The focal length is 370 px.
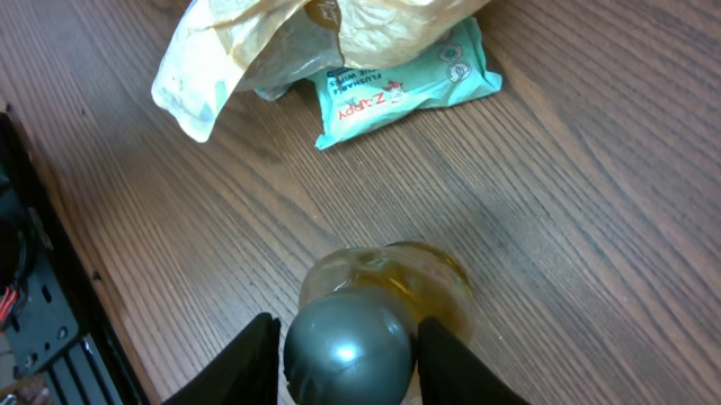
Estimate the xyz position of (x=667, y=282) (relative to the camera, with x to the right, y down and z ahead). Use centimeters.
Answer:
(17.2, 4.5, 20.0)

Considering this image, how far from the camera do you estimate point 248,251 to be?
27.7 cm

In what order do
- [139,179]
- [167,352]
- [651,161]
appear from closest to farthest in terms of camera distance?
1. [651,161]
2. [167,352]
3. [139,179]

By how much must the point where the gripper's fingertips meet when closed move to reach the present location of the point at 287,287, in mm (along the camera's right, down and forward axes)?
(-50, 28, 170)

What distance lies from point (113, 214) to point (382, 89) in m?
0.261

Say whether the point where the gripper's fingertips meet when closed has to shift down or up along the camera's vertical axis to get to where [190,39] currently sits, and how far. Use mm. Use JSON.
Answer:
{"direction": "up", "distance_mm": 110}

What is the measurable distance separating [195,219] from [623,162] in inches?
11.80

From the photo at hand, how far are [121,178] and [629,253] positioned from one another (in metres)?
0.384

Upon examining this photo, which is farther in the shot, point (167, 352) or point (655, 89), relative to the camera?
point (167, 352)

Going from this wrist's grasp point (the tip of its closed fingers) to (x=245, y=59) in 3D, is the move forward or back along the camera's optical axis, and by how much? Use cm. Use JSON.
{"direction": "forward", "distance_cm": 7.9}

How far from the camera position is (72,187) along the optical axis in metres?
0.336

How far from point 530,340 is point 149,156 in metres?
0.322

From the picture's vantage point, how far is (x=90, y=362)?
0.945 ft

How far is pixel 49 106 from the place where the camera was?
0.356 m

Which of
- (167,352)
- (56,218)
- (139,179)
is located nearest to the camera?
(167,352)

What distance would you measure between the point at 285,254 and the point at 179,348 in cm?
11.8

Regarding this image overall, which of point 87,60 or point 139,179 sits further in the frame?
point 87,60

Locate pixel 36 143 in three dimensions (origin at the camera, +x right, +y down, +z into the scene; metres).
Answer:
(-0.316, -0.057, 0.356)

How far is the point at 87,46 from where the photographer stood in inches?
13.67

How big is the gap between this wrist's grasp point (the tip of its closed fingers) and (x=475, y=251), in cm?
15.5

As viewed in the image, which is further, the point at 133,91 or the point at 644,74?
the point at 133,91

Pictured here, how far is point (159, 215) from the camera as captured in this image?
11.98 inches

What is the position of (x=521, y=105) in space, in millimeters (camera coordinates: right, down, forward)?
(104, -61, 231)

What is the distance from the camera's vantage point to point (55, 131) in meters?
0.350

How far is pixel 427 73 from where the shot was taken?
221 mm

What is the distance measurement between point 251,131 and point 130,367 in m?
0.218

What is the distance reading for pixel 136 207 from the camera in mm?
312
